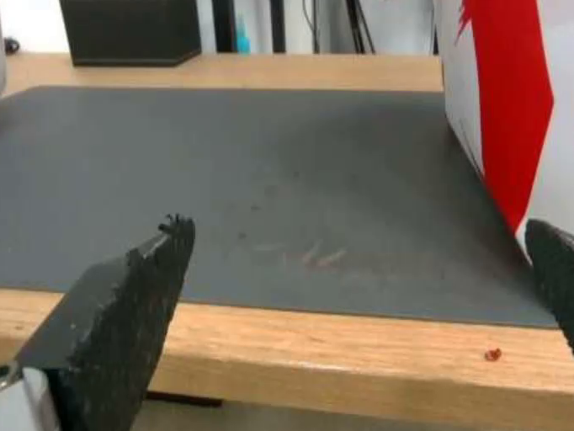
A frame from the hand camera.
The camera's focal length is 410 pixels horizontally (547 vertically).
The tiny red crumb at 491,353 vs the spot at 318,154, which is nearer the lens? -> the tiny red crumb at 491,353
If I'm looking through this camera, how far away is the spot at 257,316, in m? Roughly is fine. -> 0.25m
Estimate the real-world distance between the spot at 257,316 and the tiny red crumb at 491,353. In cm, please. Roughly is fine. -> 13cm
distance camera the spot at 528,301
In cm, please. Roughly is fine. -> 23cm
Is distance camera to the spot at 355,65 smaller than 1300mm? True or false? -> true
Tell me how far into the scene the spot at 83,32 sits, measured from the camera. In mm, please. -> 803mm
